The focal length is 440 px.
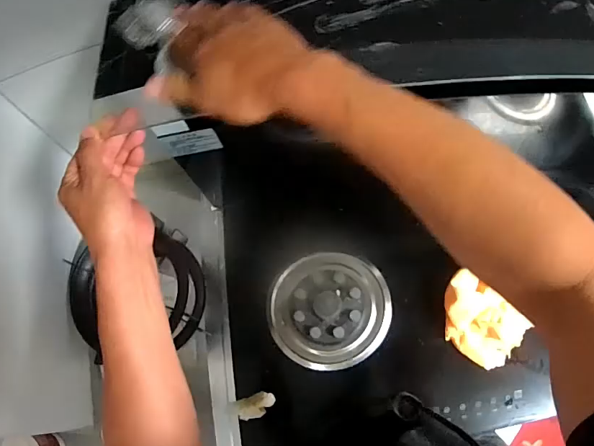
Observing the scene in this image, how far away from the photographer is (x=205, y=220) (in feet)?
2.857

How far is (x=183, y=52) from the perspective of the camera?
368 mm

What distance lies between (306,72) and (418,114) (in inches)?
3.29

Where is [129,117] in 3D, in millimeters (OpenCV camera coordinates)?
(-164, -104, 403)

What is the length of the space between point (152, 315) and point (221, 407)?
17.89 inches

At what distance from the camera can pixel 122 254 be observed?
1.200 ft

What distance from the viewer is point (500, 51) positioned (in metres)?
0.376

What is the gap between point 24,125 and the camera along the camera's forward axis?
0.623 meters

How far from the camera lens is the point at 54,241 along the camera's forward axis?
0.709 metres

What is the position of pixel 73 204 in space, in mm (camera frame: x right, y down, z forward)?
(-201, -18, 362)

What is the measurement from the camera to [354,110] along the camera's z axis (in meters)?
0.283

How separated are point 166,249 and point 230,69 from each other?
504 mm

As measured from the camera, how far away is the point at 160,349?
0.371 m

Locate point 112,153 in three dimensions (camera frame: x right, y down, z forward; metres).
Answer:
(-0.182, -0.070, 0.407)

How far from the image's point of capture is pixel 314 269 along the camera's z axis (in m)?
0.757
